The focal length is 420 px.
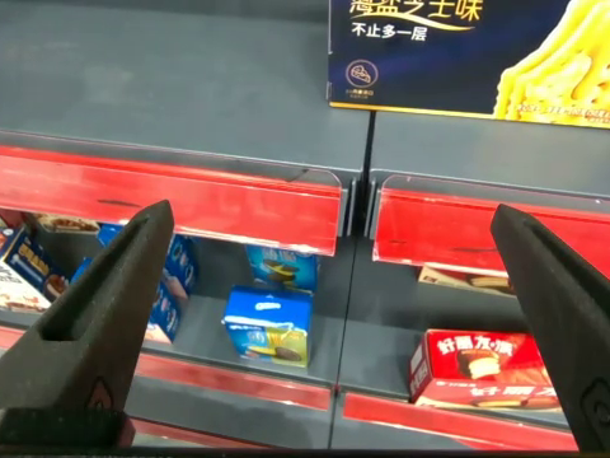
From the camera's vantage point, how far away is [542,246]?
0.102 metres

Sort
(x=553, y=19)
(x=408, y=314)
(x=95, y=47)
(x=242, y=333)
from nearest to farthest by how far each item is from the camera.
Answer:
1. (x=553, y=19)
2. (x=95, y=47)
3. (x=242, y=333)
4. (x=408, y=314)

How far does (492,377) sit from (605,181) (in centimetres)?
32.4

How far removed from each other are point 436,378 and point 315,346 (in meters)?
0.193

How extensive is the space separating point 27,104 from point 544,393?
568 mm

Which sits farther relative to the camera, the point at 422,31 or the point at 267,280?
the point at 267,280

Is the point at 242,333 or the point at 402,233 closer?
the point at 402,233

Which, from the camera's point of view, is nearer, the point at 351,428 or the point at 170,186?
the point at 170,186

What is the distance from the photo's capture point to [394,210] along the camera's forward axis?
215 mm

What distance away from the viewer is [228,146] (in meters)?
0.231

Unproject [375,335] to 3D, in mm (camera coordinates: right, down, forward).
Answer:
(105, 157, 614)

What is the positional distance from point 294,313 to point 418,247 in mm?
297

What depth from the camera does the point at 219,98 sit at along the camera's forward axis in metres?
0.255

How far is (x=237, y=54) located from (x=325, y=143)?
10.3cm

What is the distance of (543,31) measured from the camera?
190 millimetres

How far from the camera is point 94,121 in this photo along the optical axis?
0.247 meters

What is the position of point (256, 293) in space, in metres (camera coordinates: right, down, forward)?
(-0.060, 0.079, 0.511)

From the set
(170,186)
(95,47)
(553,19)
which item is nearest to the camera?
(553,19)

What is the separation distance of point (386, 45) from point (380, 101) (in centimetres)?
3.4

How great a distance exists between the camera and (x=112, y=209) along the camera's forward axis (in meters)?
0.246

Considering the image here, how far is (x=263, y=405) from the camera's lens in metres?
0.646

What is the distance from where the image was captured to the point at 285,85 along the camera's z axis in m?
0.260

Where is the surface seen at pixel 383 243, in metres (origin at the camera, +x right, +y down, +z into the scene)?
(0.042, 0.008, 0.226)
